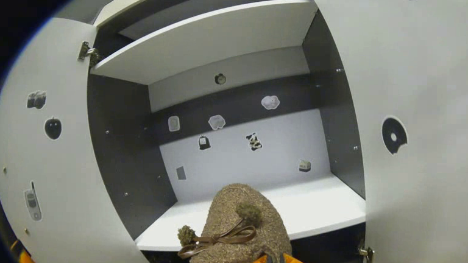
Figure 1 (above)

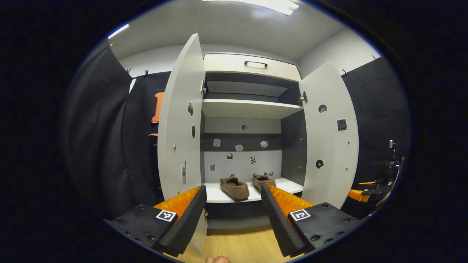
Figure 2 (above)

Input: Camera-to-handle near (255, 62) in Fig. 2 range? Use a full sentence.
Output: Relative to the camera, the handle near (255, 62) in Fig. 2 sits at a depth of 0.496 metres.
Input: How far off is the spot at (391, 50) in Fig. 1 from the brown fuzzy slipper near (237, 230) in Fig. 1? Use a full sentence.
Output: As the crow flies, the brown fuzzy slipper near (237, 230) in Fig. 1 to the spot at (391, 50) in Fig. 1 is 0.237 metres.
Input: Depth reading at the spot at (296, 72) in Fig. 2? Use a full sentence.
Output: The depth of the spot at (296, 72) in Fig. 2 is 0.521 metres.
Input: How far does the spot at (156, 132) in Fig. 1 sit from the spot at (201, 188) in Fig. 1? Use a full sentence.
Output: The actual distance between the spot at (201, 188) in Fig. 1 and the spot at (156, 132) in Fig. 1 is close to 0.259 metres.
